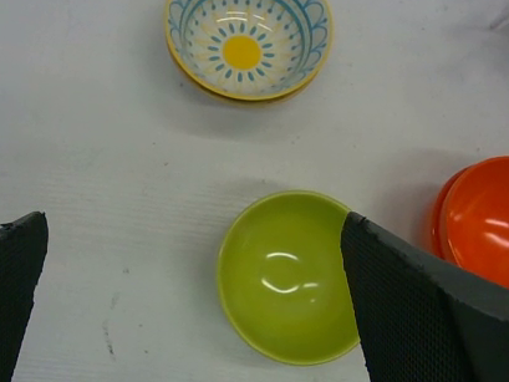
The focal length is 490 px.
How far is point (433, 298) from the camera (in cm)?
8.8
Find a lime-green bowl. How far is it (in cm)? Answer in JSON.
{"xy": [284, 288], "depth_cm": 35.0}
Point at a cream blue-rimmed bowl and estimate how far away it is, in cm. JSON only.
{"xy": [248, 19], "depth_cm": 39.4}
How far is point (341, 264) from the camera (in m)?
0.34
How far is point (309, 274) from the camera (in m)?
0.35
